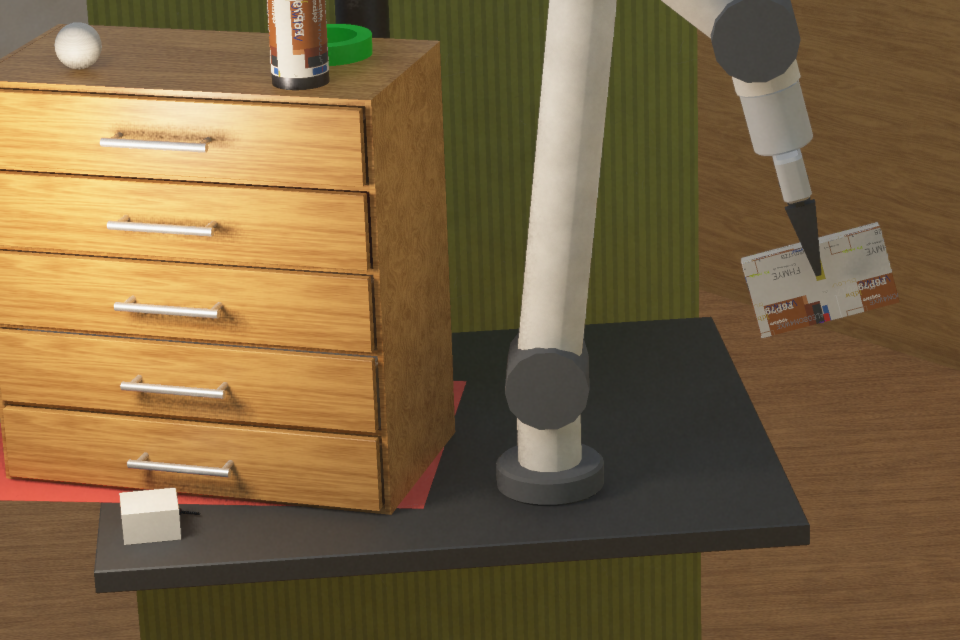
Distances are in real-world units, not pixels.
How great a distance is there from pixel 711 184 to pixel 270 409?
3321 millimetres

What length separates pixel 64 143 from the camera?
133.30 inches

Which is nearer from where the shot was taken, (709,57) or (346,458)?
(346,458)

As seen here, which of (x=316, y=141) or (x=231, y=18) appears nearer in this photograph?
(x=316, y=141)

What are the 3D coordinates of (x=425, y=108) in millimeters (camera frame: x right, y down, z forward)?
(-67, -260, 3464)

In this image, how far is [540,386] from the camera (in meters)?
3.409

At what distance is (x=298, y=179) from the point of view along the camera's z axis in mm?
3312

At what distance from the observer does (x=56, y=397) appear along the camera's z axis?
351.4cm

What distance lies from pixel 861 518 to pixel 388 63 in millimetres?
2361

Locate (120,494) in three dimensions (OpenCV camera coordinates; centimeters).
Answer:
(-43.7, 21.2, 343.1)

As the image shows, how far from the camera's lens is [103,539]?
134.22 inches

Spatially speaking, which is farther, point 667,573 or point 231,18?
point 667,573

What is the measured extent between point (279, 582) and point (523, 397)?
104.5 centimetres

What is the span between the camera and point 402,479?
3481 millimetres

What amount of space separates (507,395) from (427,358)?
0.555 ft

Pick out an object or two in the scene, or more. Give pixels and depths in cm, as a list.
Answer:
- box [825, 294]: 338.0 cm

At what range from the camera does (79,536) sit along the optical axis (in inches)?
218.28

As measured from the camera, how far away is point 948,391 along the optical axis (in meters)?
6.096
